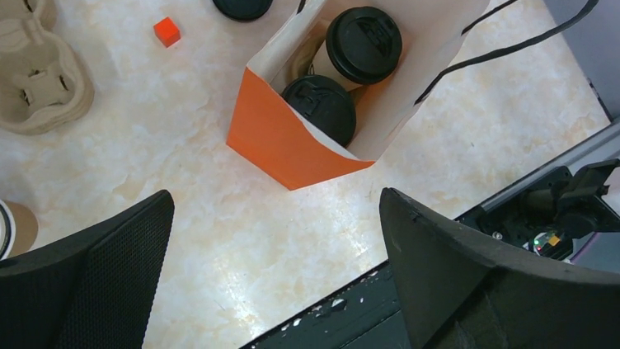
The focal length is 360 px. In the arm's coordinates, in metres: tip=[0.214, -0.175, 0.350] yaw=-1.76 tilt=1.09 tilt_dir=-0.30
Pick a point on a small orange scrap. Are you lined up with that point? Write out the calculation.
Small orange scrap: at (166, 31)
Going straight down, the gripper lands at: (225, 218)
Error right in the picture ≈ -0.087 m
Error up in the picture ≈ 0.242 m
Picture right, in the arm's axes = (cos(yaw), sin(yaw)) = (cos(-1.76), sin(-1.76)) = (-0.188, -0.982)
Picture up, in the arm's axes = (-sin(yaw), cos(yaw)) = (0.982, -0.188)
Move = error right × picture right + error up × picture up = -0.087 × (-0.188, -0.982) + 0.242 × (0.982, -0.188) = (0.254, 0.040) m
Target = tip + move = (0.214, -0.175) + (0.254, 0.040) = (0.468, -0.135) m
Distance to move = √(0.254² + 0.040²) = 0.257 m
Lined up (within 0.02 m)? 0.257 ≥ 0.02, so no
